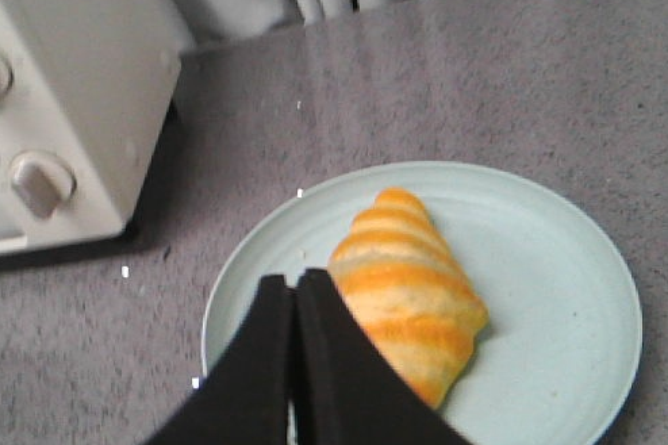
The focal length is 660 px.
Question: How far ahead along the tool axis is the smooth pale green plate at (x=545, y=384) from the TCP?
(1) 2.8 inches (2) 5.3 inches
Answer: 2

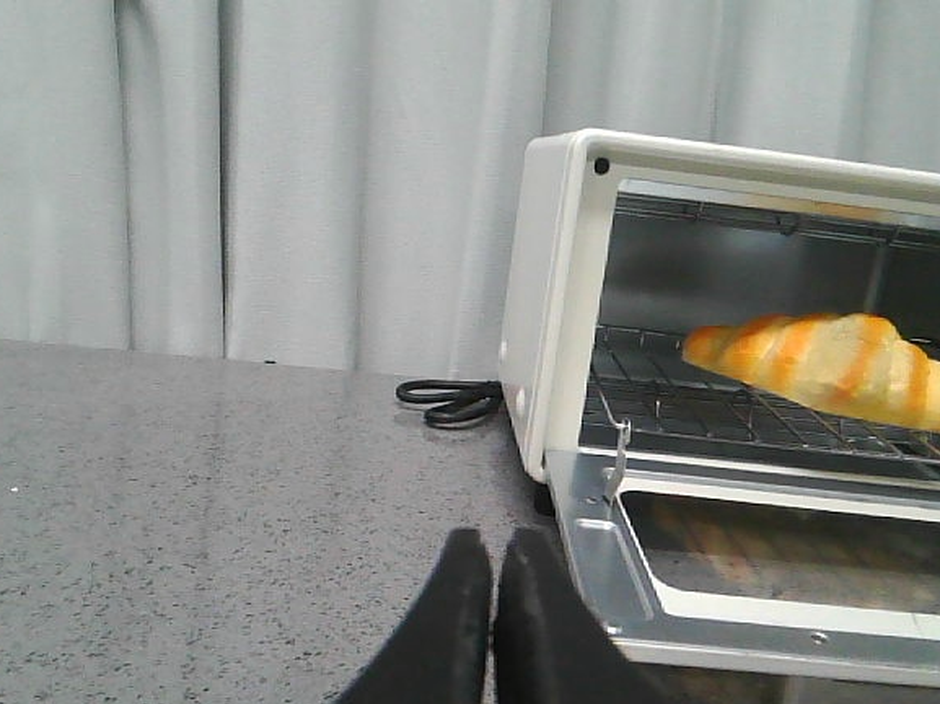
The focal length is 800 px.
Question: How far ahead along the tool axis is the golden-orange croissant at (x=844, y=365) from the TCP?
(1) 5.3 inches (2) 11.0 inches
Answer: 2

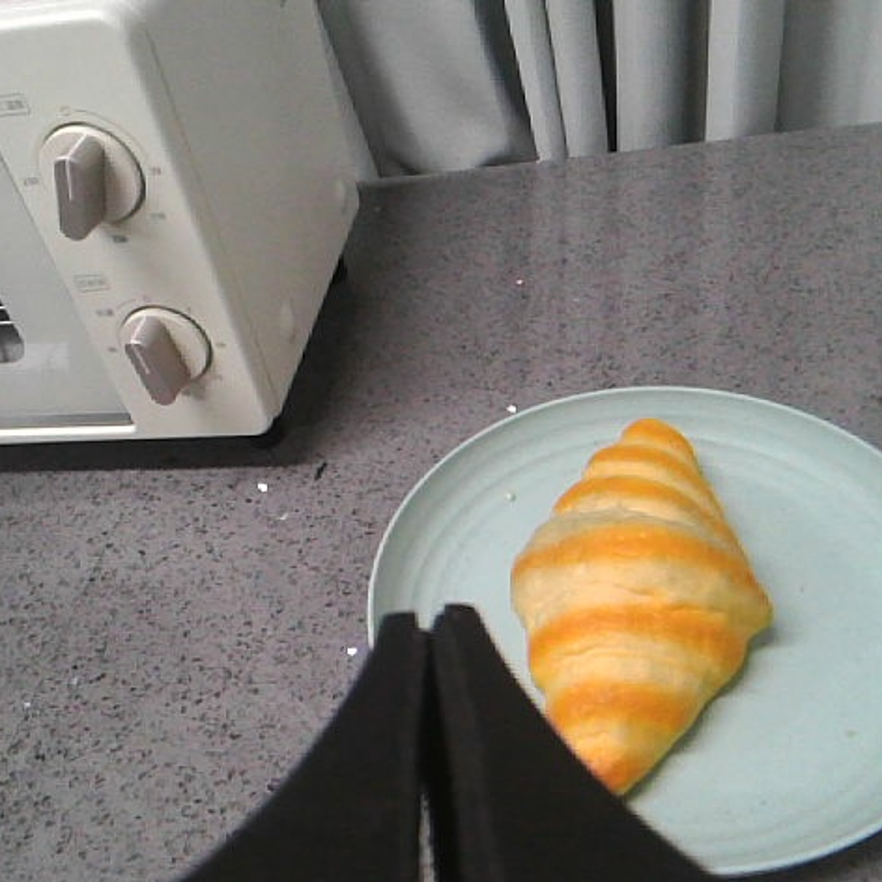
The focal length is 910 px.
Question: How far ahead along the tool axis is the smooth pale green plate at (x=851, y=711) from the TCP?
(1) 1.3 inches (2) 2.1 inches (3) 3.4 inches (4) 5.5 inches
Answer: 4

